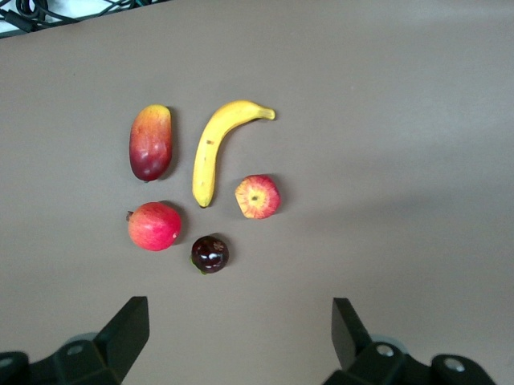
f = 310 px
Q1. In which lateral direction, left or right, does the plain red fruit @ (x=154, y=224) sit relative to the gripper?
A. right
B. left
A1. B

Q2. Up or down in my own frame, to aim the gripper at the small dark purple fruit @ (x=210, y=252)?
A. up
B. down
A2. B

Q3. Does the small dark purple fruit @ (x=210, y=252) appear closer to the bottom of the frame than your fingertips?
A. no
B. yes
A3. A

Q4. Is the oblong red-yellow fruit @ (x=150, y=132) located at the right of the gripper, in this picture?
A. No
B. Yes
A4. A

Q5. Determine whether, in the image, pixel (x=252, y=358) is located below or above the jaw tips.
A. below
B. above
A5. A

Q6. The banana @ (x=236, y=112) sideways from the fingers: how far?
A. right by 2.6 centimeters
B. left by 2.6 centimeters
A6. B

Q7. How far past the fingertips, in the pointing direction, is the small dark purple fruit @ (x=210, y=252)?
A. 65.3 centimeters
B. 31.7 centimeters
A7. B

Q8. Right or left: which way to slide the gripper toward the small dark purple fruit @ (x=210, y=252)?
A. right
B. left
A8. B

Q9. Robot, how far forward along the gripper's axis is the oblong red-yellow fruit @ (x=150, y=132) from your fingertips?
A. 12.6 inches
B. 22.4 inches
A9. A

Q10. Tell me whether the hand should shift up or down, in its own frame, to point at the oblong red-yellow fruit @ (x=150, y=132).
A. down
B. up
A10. B

